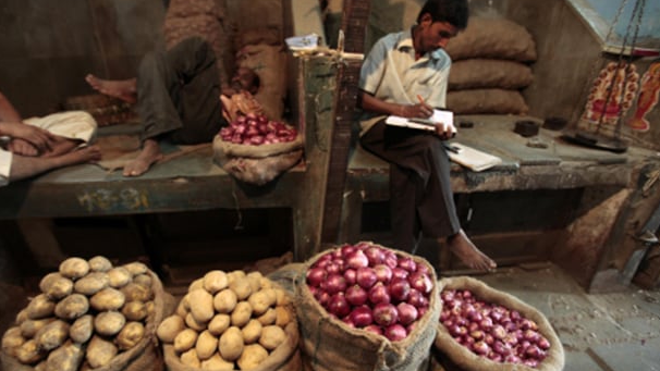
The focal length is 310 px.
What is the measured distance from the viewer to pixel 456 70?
11.3ft

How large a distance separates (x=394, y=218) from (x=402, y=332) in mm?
995

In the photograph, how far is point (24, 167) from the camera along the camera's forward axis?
6.08ft

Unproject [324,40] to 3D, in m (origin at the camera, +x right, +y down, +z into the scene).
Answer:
(-0.04, -0.91, 1.94)

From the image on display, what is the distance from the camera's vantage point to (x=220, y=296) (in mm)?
1487

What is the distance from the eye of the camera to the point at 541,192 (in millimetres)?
2987

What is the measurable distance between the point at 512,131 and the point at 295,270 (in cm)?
250

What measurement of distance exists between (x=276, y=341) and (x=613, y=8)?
4005 millimetres

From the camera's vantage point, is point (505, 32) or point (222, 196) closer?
point (222, 196)

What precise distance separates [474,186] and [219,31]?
2.69 meters

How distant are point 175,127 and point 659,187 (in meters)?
3.87

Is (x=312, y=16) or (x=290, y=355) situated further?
(x=312, y=16)

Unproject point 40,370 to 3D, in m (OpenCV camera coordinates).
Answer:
(-1.28, 0.82, 1.36)

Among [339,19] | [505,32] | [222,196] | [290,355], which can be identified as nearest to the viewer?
[290,355]

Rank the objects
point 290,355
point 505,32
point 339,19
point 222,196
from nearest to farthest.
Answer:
point 290,355, point 222,196, point 339,19, point 505,32

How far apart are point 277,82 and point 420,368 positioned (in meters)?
2.55

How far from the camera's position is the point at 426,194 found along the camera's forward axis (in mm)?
2101

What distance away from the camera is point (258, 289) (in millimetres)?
1718

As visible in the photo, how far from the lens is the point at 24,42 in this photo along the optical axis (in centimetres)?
294

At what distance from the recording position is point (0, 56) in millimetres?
2883

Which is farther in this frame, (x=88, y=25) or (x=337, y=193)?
(x=88, y=25)

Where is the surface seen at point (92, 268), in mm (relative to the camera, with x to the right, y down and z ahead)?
(-1212, 421, 1568)

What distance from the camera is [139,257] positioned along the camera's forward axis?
289 centimetres
